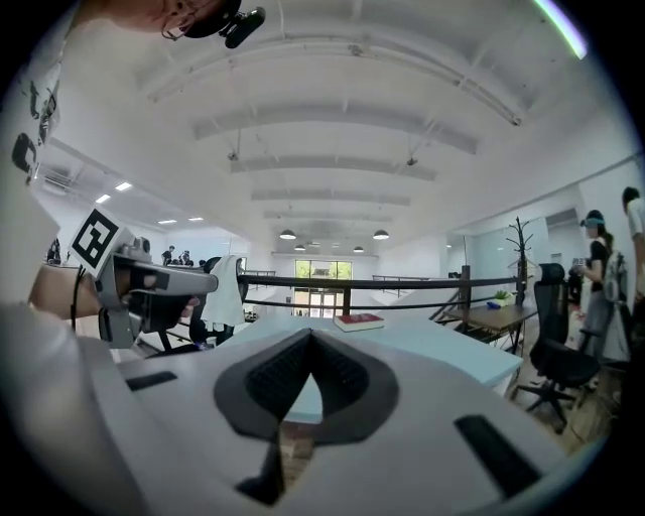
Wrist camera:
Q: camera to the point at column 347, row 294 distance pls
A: about 1.24 m
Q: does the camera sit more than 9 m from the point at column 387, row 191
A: no
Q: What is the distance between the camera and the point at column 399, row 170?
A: about 3.11 m
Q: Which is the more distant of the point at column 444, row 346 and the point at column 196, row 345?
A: the point at column 196, row 345
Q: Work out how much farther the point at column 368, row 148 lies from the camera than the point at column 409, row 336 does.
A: about 2.05 m
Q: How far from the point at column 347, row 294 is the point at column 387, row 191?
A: about 4.25 m
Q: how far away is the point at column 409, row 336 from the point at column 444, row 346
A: about 0.19 m
